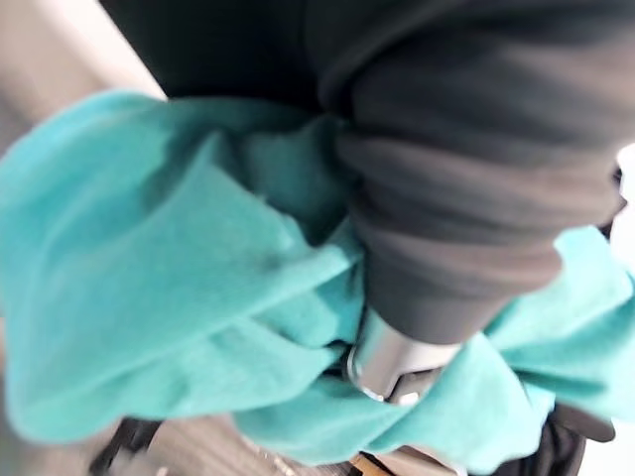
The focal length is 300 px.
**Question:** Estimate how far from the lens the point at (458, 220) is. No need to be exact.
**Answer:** approx. 0.08m

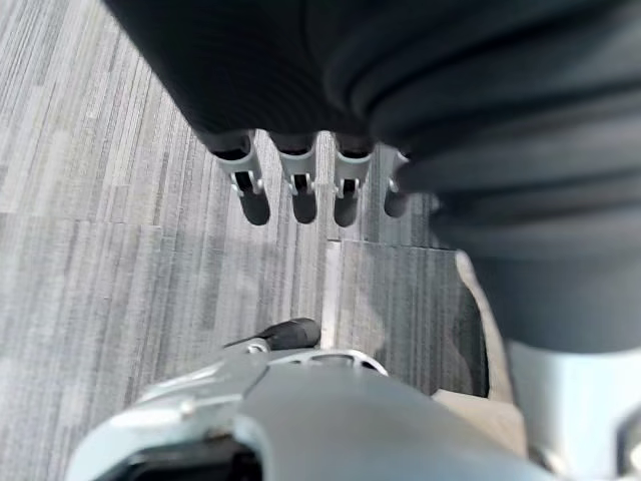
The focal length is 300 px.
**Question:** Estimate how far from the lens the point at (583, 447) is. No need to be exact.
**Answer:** approx. 0.07m

